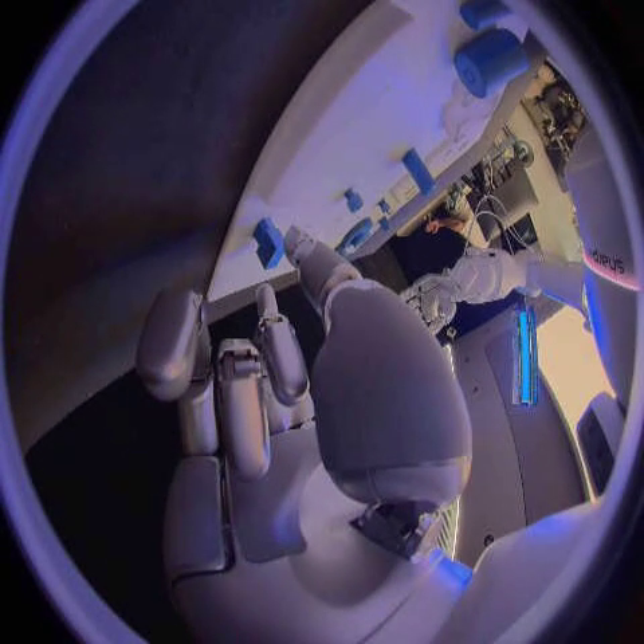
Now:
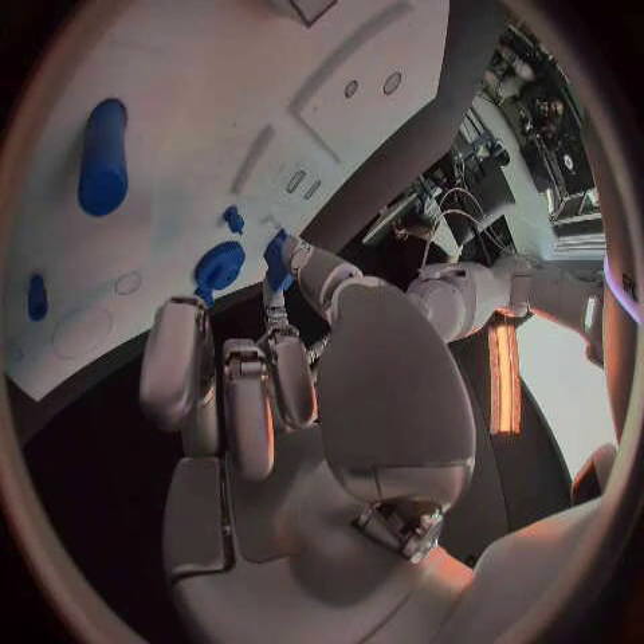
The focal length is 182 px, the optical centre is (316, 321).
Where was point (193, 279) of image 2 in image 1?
[342, 237]
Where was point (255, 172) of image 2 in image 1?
[404, 184]
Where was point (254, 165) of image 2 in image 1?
[406, 181]
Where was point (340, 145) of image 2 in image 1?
[431, 173]
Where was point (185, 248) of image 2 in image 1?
[359, 215]
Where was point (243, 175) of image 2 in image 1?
[399, 184]
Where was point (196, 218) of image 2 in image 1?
[375, 200]
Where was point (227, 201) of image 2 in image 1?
[385, 195]
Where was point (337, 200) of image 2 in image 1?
[411, 200]
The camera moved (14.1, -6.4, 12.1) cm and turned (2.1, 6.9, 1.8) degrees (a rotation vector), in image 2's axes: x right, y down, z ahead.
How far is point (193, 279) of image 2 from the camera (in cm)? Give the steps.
Same point in image 1: (342, 237)
Lens distortion: too large to triangulate
Depth by eye ≈ 17.3 cm
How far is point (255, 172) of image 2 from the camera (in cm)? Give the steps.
Same point in image 1: (404, 184)
Lens distortion: too large to triangulate
Depth by eye ≈ 11.5 cm
